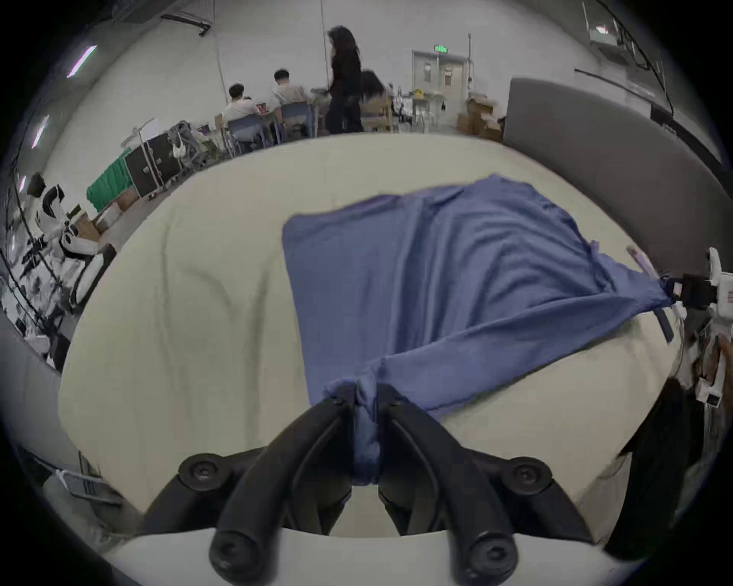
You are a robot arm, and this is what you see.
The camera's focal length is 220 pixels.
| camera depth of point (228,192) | 22.3in. |
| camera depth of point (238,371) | 8.2in. |
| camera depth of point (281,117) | 79.3in. |
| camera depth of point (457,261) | 11.3in. |
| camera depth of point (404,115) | 128.8in. |
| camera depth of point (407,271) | 10.8in. |
